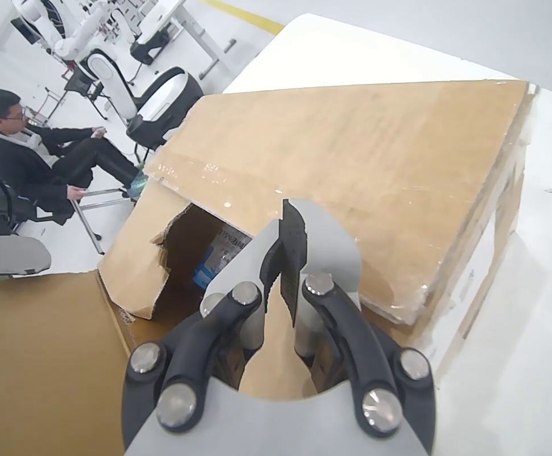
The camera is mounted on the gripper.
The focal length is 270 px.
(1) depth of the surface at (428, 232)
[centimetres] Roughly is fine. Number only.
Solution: 11
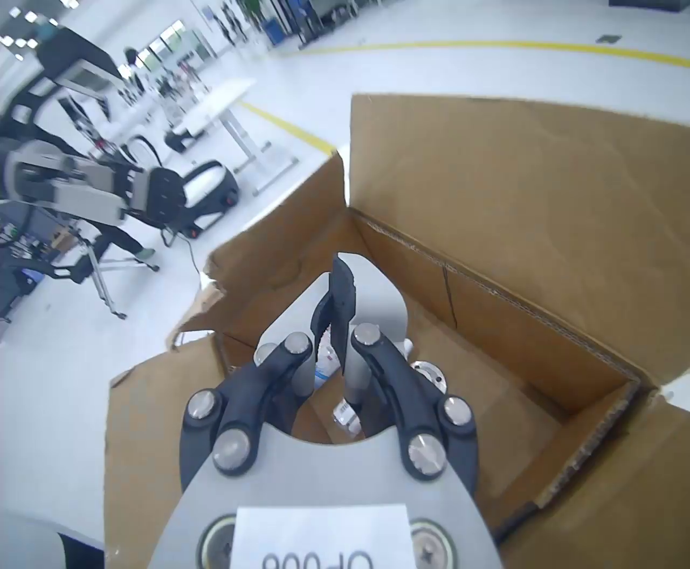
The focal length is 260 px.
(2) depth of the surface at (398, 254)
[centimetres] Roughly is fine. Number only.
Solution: 30
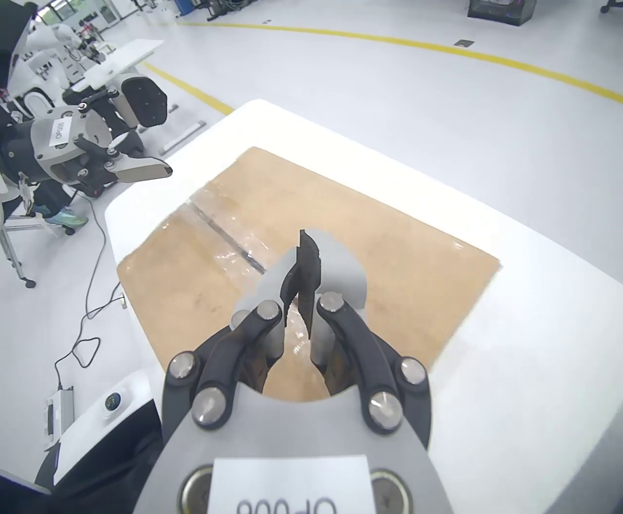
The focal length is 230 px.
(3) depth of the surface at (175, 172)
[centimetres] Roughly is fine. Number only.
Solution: 66
